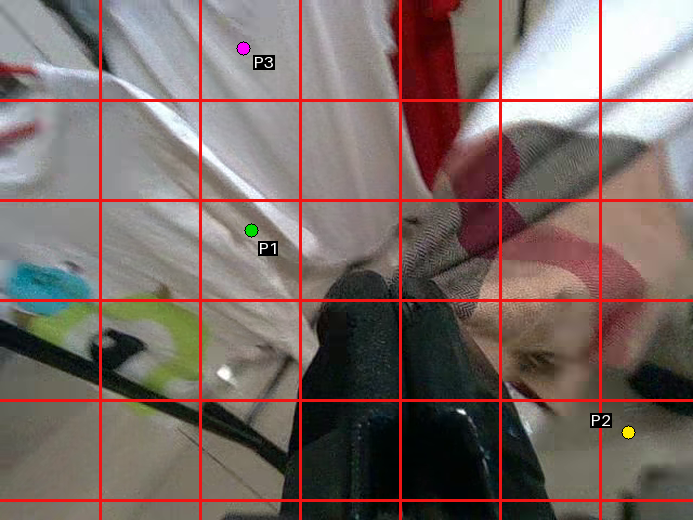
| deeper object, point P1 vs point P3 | Point P3 |
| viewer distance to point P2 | 85 cm |
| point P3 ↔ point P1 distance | 27 cm |
